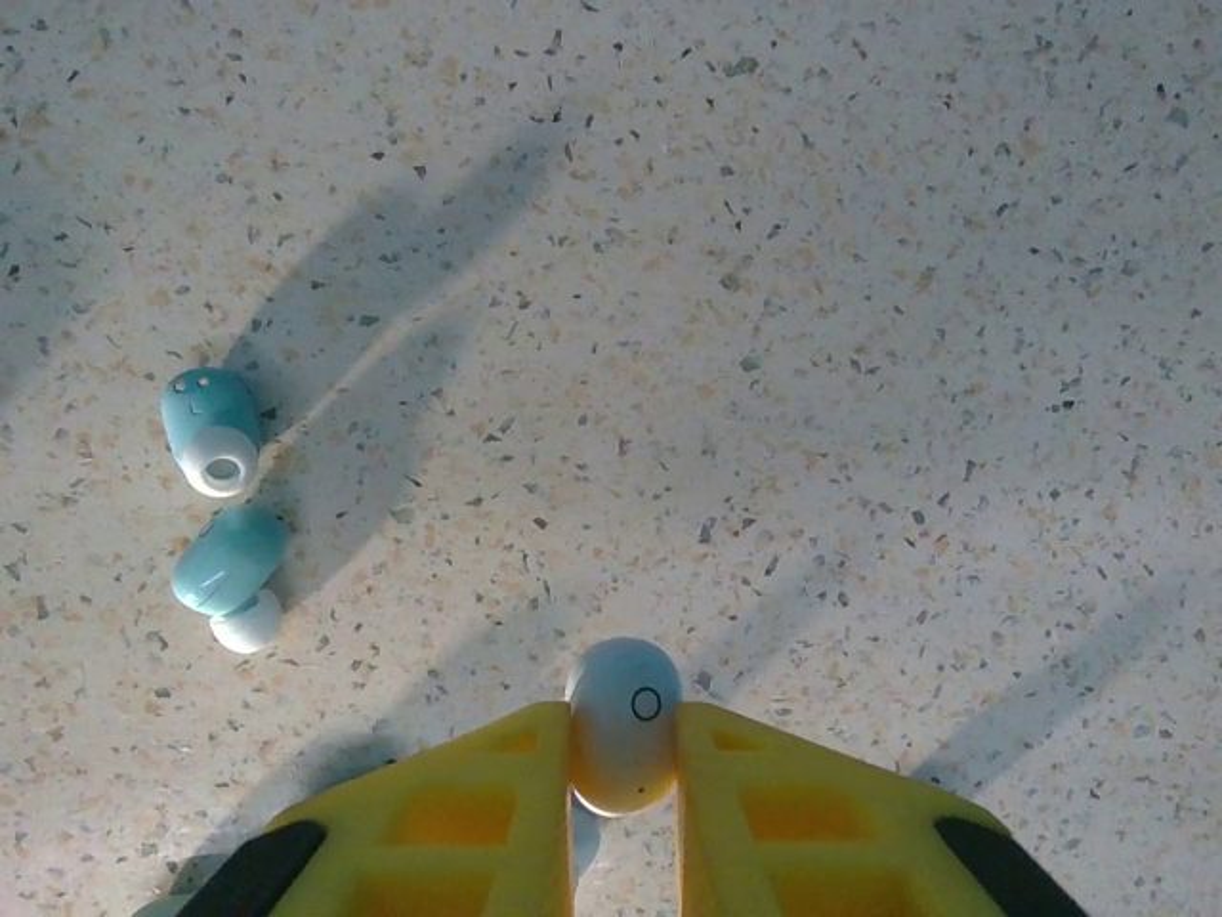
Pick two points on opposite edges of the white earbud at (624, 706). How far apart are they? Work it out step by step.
Actual size: about 2.1 cm
Edge pixels: (624, 637), (624, 814)
Size in pixels = 814 - 637 = 177 px
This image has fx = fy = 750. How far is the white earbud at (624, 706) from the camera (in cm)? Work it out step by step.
Distance from the camera = focal length * actual size / size in pixels = 750 * 2.1 / 177 = 8.9 cm
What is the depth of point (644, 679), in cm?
9.1
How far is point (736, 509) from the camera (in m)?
0.159
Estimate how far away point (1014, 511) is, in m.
0.167
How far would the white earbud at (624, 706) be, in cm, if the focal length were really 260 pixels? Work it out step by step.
Distance from the camera = focal length * actual size / size in pixels = 260 * 2.1 / 177 = 3.1 cm
